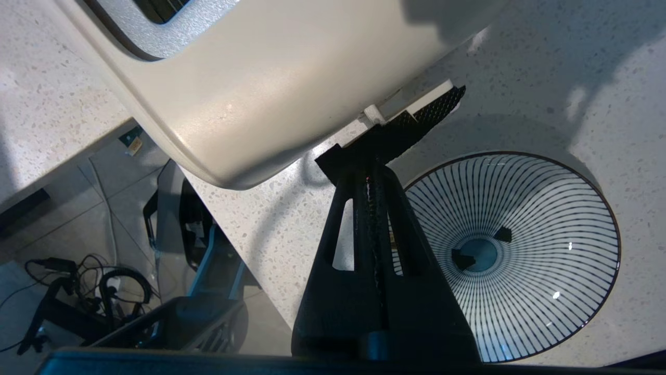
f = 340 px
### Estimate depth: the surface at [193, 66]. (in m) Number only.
0.095

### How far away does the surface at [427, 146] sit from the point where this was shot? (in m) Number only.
0.261

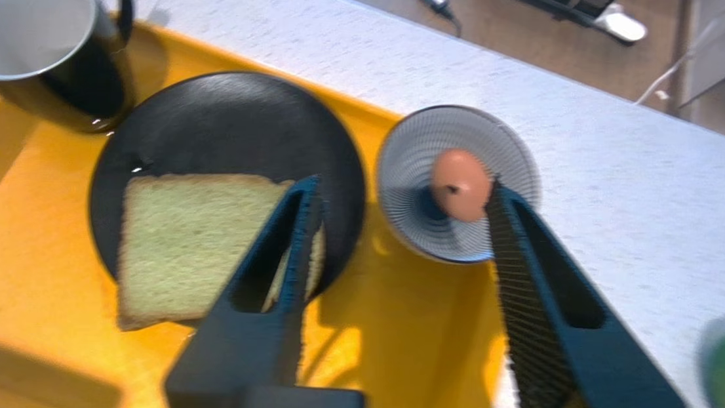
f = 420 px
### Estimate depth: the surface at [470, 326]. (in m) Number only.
0.306

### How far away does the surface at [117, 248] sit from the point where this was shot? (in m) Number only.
0.300

